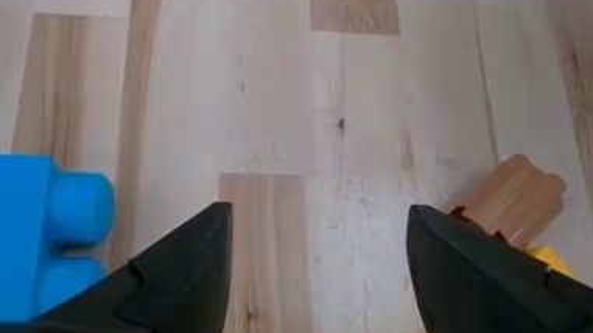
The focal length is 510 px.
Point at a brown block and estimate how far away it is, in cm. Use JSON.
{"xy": [514, 204], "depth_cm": 20.4}
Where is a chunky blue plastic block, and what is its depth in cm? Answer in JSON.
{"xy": [16, 207], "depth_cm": 17.4}
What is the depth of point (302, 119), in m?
0.23
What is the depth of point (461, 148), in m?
0.24
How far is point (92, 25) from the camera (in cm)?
23.6
